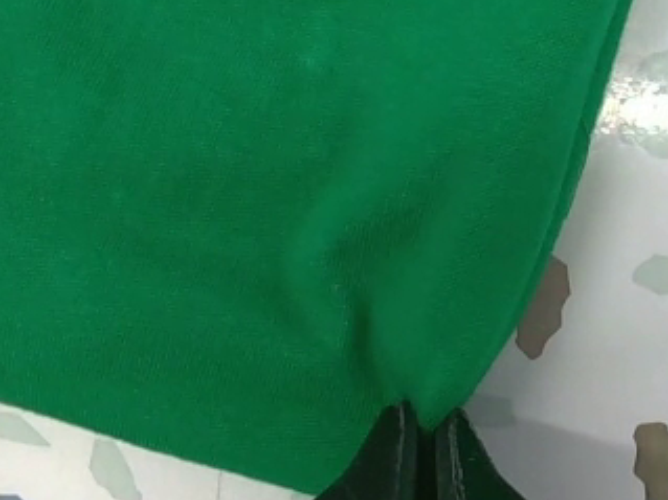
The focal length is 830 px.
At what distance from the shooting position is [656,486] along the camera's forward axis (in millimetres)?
137

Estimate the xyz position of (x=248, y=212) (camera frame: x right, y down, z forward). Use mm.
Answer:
(-15, -6, 153)

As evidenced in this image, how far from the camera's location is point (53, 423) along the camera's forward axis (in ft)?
0.577

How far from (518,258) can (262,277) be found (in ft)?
0.153

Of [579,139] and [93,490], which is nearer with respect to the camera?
[579,139]

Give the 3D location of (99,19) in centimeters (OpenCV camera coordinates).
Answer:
(-4.1, -4.1, 15.8)

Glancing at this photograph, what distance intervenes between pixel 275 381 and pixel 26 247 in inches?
2.18

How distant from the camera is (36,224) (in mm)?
165

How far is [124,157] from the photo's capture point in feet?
0.519

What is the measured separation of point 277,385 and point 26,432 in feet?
0.201

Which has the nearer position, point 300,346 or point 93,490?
point 300,346

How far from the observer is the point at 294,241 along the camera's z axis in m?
0.150

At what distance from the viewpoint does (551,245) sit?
13.8cm

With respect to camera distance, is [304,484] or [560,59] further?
[304,484]

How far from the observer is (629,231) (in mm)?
137

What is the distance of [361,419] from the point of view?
0.150m

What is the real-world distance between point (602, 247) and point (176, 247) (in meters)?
0.077

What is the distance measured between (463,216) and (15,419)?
105mm

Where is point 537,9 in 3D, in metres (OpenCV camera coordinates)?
(0.033, -0.038, 0.133)

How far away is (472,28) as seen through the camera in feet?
0.448
